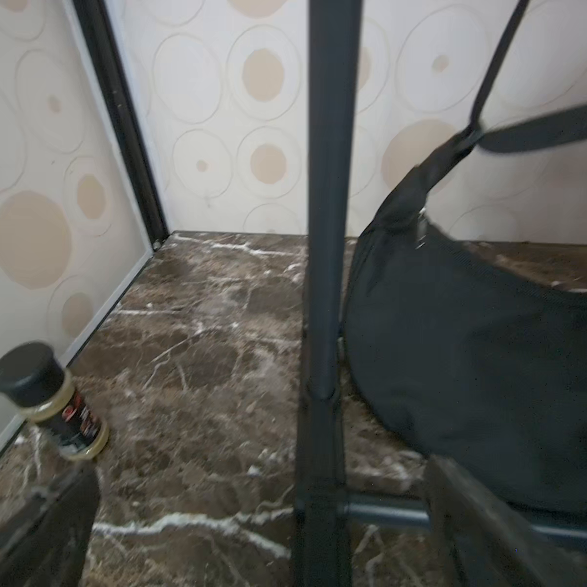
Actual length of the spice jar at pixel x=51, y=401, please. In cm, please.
10.9 cm
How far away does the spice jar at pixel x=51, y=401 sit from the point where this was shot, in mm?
239 mm
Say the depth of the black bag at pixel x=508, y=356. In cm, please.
26.6 cm
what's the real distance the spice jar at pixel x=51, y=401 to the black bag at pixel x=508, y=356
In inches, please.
14.0 in
